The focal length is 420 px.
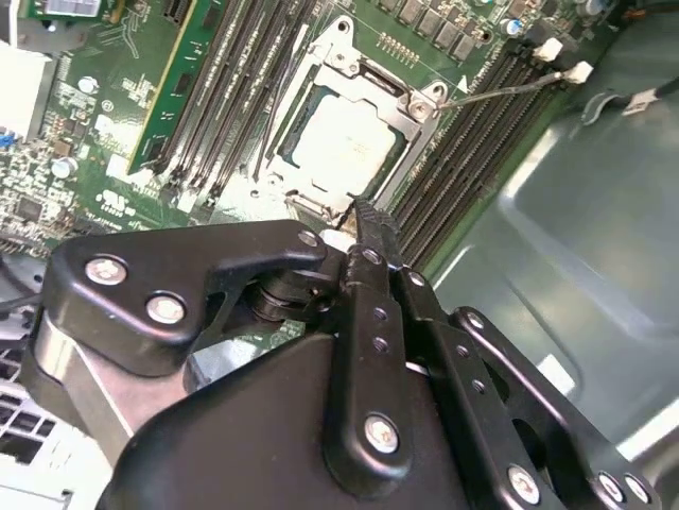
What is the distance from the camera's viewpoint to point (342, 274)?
0.380 ft

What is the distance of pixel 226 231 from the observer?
0.319ft

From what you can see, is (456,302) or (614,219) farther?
(456,302)

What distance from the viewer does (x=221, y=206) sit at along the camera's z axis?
23.2 centimetres

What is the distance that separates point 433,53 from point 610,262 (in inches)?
4.87

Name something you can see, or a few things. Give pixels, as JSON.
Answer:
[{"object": "thin wire lever", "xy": [509, 90]}]

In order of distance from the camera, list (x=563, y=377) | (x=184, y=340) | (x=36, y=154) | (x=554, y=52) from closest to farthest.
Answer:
(x=184, y=340) < (x=563, y=377) < (x=554, y=52) < (x=36, y=154)

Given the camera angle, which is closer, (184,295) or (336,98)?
(184,295)

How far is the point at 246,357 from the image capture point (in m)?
0.301

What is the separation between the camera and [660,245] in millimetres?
146

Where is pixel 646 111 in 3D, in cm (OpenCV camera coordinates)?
(13.1, -6.0, 17.6)

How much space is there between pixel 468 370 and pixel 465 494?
0.025 metres

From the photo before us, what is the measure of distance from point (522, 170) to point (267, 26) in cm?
15.2

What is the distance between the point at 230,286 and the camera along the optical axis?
0.091 metres

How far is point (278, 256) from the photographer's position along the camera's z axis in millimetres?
100

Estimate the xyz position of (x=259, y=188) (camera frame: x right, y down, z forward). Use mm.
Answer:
(-42, -35, 227)

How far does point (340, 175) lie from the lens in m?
0.221

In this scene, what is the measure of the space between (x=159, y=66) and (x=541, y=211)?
0.197m
